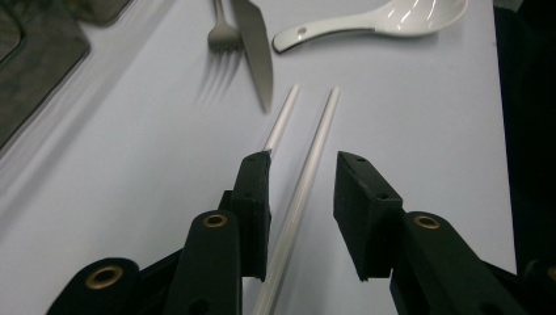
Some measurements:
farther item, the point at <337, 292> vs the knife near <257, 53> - The knife near <257, 53>
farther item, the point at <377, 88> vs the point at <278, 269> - The point at <377, 88>
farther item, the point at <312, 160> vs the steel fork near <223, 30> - The steel fork near <223, 30>
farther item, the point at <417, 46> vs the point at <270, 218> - The point at <417, 46>
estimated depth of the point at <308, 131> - 16.5 cm
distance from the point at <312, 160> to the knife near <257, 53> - 8.4 cm
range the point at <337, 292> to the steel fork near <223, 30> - 17.7 cm
